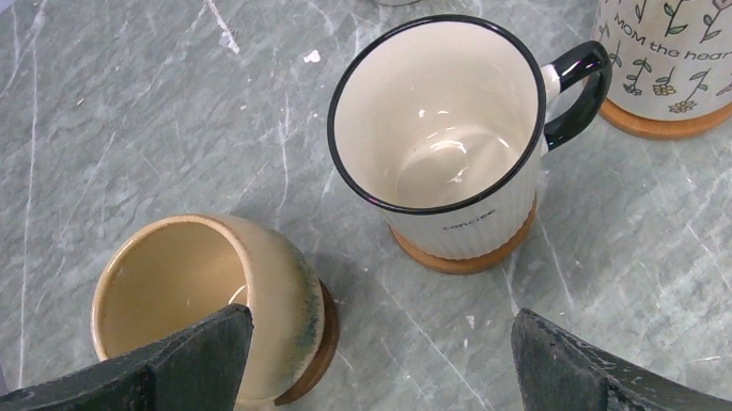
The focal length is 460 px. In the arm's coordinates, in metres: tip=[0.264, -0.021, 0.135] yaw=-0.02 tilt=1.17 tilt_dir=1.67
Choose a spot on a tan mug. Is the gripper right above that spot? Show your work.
Tan mug: at (202, 289)
Where the gripper would land: (443, 344)
Offset right in the picture ≈ -0.133 m
Offset up in the picture ≈ 0.028 m
Picture right, in the arm's axes = (cos(yaw), sin(yaw)) = (cos(-0.02), sin(-0.02)) = (1.000, -0.020)
Picture up, in the arm's axes = (-sin(yaw), cos(yaw)) = (0.020, 1.000)
Move = offset right × picture right + offset up × picture up = -0.133 × (1.000, -0.020) + 0.028 × (0.020, 1.000) = (-0.132, 0.031) m
Goal = tip + move = (0.264, -0.021) + (-0.132, 0.031) = (0.132, 0.010) m
Distance to move = √((-0.132)² + 0.031²) = 0.136 m
Lined up (within 0.02 m)? 0.136 ≥ 0.02, so no
